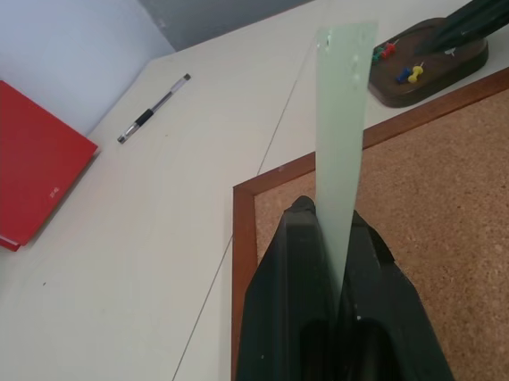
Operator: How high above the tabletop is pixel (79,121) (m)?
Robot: Pixel (79,121) is 0.025 meters above the tabletop.
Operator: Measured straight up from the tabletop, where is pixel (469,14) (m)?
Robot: Pixel (469,14) is 0.052 meters above the tabletop.
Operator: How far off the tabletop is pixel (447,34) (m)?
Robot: Pixel (447,34) is 0.046 meters above the tabletop.
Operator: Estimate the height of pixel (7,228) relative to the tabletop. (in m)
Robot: Measured up from the tabletop, pixel (7,228) is at 0.031 meters.
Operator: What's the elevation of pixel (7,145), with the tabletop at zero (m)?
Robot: Pixel (7,145) is 0.085 meters above the tabletop.
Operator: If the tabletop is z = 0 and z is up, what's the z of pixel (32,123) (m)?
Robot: Measured up from the tabletop, pixel (32,123) is at 0.083 meters.
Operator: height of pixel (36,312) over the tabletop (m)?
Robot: Relative to the tabletop, the height of pixel (36,312) is 0.000 meters.
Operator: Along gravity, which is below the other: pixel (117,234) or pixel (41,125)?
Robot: Of pixel (117,234) and pixel (41,125), pixel (117,234) is lower.
